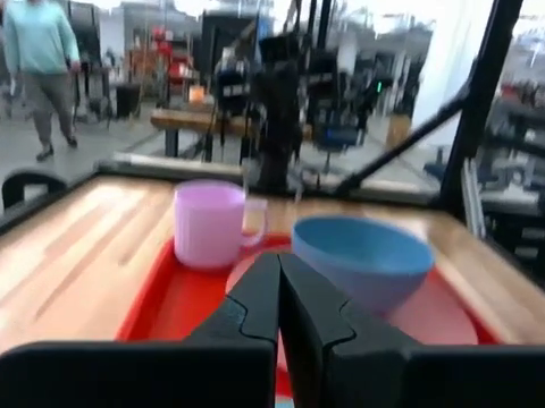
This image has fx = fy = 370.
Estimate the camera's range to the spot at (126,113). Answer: 497.7cm
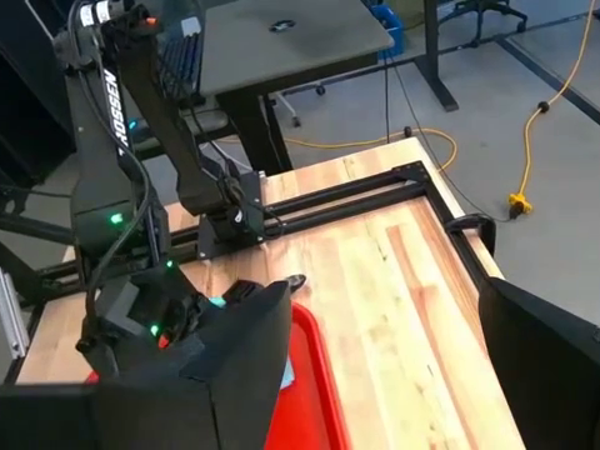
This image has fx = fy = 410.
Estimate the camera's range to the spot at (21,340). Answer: 71.2cm
